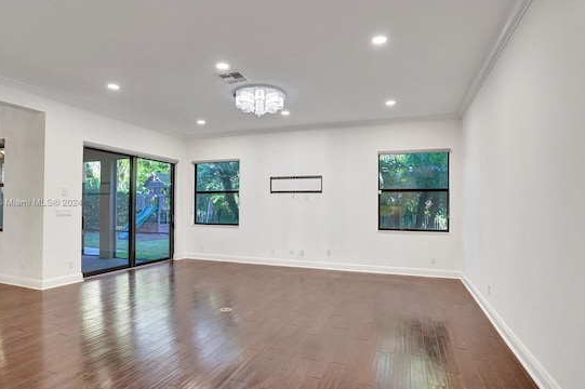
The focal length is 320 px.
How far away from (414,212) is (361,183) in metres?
1.14

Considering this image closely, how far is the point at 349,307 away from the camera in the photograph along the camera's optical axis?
4026 mm

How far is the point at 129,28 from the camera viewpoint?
3.03m

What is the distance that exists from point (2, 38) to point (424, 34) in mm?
4209

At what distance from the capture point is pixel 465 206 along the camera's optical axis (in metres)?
5.35

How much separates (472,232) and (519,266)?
2.20 meters

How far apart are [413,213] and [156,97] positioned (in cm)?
494

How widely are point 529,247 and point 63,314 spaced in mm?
4755

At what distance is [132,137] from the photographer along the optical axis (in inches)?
250

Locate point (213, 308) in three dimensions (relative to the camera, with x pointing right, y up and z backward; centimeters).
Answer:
(-99, -143, -391)

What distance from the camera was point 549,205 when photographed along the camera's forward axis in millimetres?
2147

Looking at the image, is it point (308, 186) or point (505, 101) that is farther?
point (308, 186)

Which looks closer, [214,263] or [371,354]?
[371,354]

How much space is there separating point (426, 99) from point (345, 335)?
12.4ft

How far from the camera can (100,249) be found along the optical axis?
599 centimetres

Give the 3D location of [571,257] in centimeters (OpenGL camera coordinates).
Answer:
(164, -37, -187)

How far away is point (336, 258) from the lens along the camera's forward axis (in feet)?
21.1

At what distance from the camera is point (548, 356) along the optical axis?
7.01 feet

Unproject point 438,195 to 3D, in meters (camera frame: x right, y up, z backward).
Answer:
(2.75, -0.02, -6.01)

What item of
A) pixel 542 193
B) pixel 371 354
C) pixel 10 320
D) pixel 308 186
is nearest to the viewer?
pixel 542 193

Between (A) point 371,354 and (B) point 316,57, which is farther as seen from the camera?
(B) point 316,57

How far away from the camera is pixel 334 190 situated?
650 centimetres

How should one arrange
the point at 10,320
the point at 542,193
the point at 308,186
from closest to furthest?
the point at 542,193
the point at 10,320
the point at 308,186
